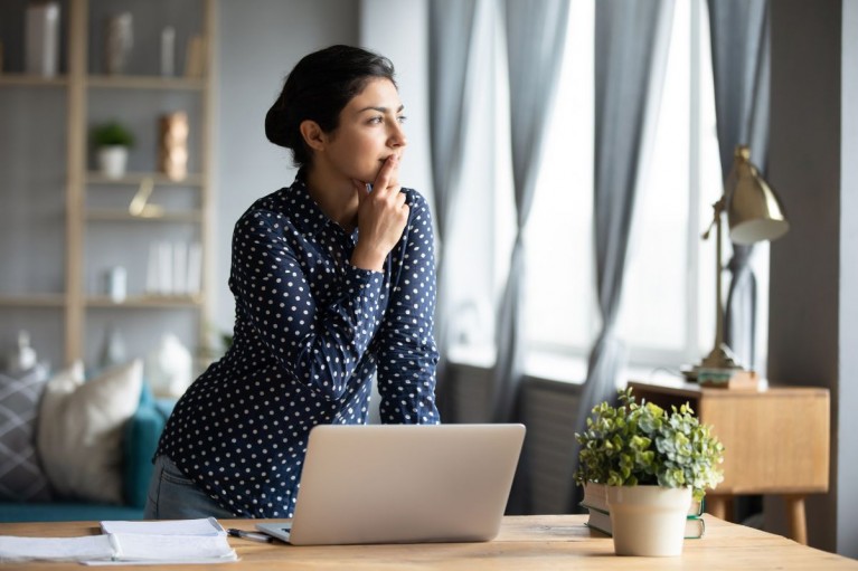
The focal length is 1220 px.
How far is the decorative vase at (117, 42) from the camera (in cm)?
621.9
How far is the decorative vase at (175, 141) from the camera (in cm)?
628.9
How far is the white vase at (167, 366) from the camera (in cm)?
606.6
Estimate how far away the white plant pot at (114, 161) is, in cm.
622.3
